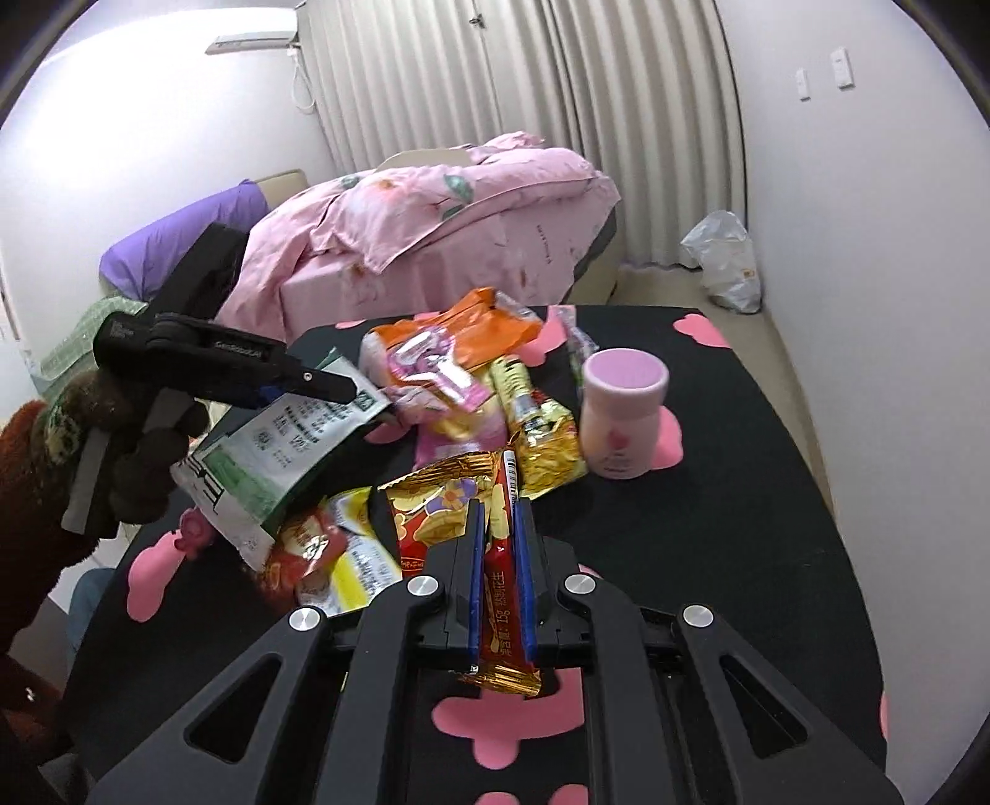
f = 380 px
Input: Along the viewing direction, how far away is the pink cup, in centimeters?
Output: Close to 19.8 cm.
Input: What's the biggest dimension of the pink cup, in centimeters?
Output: Probably 8.0 cm.
